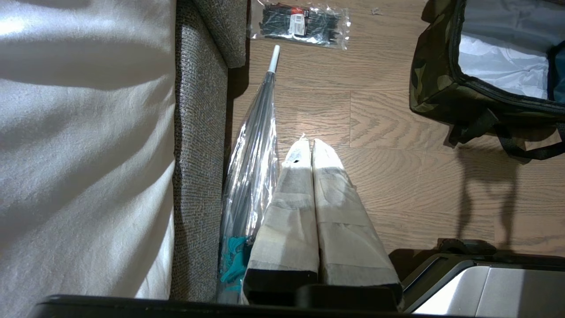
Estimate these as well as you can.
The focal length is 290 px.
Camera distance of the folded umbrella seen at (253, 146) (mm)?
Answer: Close to 615 mm.
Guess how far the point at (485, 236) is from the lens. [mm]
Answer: Approximately 614 mm.
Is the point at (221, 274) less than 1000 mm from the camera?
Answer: Yes.
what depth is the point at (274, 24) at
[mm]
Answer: Depth: 667 mm.
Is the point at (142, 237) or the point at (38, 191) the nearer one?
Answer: The closer one is the point at (38, 191).
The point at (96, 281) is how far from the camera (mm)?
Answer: Depth: 183 mm.
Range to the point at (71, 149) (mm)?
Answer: 163 mm from the camera.
